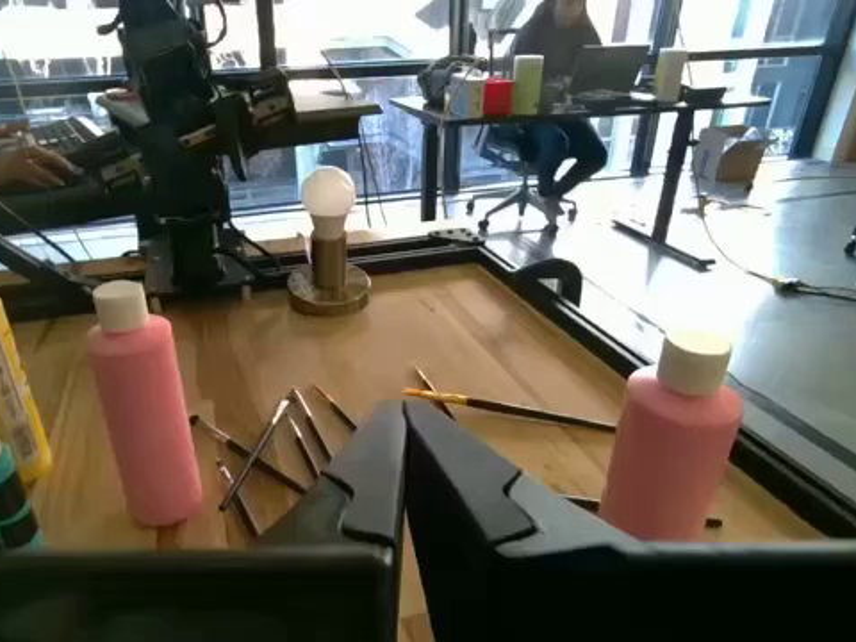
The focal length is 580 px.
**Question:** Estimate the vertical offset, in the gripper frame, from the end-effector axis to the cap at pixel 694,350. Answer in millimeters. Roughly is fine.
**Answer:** 44 down

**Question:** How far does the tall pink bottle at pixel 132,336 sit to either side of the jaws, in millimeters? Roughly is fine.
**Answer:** 136 to the left

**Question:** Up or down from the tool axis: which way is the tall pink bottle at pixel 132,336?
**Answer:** down

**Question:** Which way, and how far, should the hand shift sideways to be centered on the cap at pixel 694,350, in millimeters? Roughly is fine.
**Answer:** 136 to the right

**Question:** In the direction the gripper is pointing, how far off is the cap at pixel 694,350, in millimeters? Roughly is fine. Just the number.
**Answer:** 133

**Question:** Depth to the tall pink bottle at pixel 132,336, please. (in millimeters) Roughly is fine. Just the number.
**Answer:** 324

